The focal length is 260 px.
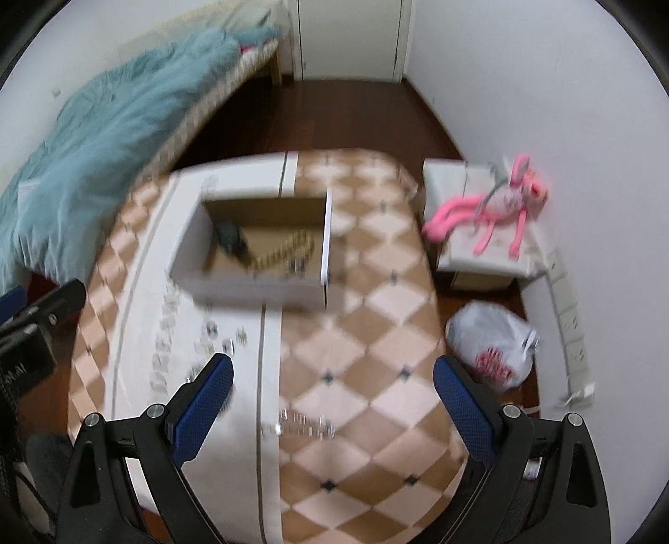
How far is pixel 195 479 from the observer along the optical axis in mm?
201

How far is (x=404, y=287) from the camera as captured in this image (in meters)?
0.312

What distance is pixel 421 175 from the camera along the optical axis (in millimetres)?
1072

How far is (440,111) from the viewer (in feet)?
3.889

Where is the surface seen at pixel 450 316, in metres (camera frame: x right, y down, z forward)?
(0.369, 0.099, 0.743)

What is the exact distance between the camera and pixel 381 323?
292 mm

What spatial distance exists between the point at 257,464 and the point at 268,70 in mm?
2438

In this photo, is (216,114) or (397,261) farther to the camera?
(216,114)

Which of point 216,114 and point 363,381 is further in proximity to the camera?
point 216,114

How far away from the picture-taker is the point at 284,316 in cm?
29.6

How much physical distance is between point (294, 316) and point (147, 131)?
58.6 cm

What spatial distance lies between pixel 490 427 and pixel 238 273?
31.8 cm

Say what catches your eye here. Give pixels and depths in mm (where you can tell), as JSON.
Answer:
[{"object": "thin silver chain", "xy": [301, 427]}, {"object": "beaded bracelet", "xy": [289, 251]}, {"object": "cardboard box", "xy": [251, 289], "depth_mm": 261}, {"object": "white plastic bag", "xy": [489, 343], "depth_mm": 562}, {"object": "pink plush toy", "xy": [494, 209], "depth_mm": 643}, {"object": "blue duvet", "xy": [96, 138]}]

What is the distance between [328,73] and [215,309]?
2.276m

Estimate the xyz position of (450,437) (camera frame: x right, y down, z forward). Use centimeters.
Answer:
(13.0, 16.8, 22.7)

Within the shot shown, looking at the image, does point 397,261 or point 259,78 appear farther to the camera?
point 259,78

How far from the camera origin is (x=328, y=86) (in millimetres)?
1593

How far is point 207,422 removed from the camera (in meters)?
0.078
